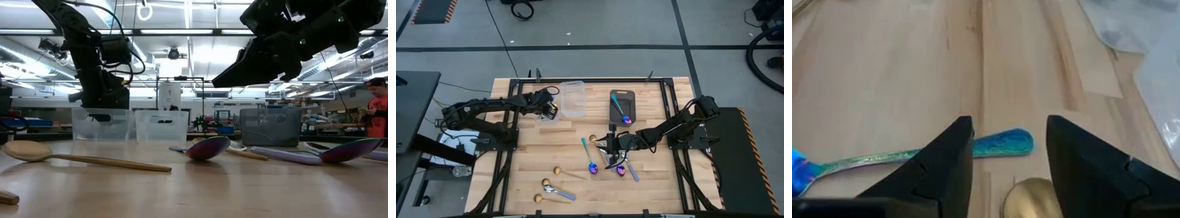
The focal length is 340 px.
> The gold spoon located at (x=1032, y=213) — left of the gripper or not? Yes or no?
no
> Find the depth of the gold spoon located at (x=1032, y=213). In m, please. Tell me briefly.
From the viewpoint of this photo, the gold spoon located at (x=1032, y=213) is 0.196 m away.
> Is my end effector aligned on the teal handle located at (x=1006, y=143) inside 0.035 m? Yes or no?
no
